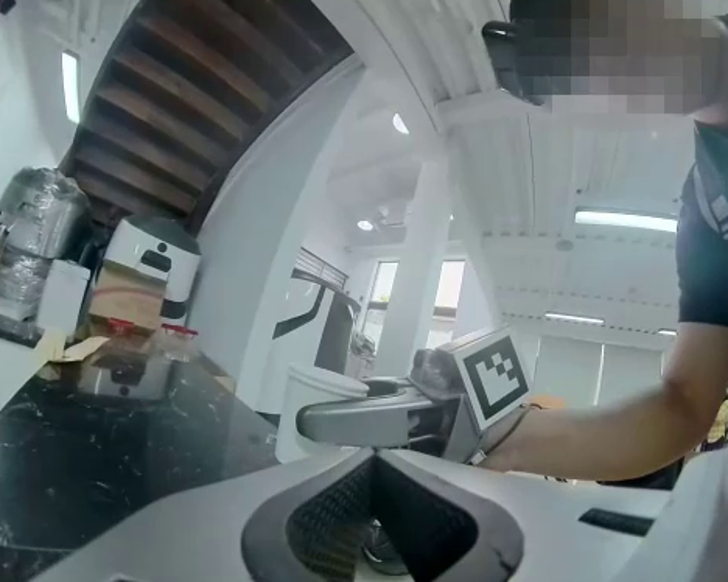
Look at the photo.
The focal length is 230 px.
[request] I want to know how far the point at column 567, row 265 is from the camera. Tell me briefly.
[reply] It's about 2.82 metres away.
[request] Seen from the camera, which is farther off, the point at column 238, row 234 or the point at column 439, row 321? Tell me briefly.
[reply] The point at column 439, row 321.
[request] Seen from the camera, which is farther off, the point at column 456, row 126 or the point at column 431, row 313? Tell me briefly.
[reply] The farther one is the point at column 456, row 126.
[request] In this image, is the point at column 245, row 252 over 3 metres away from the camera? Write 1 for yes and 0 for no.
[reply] 0
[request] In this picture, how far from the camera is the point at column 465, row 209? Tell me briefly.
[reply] 2.31 metres, roughly.
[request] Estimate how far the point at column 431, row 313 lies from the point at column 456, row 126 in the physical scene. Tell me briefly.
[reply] It comes to 1.59 metres.
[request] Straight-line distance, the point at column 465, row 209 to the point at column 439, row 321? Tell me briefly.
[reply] My estimate is 4.54 metres.
